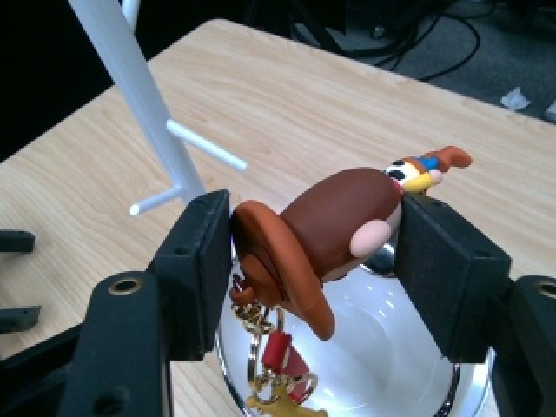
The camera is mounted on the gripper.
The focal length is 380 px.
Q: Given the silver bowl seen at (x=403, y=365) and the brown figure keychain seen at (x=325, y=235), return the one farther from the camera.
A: the silver bowl
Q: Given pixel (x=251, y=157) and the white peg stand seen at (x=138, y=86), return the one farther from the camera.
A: pixel (x=251, y=157)
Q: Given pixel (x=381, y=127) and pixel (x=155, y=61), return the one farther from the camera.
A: pixel (x=155, y=61)
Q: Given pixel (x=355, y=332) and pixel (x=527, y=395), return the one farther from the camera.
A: pixel (x=355, y=332)
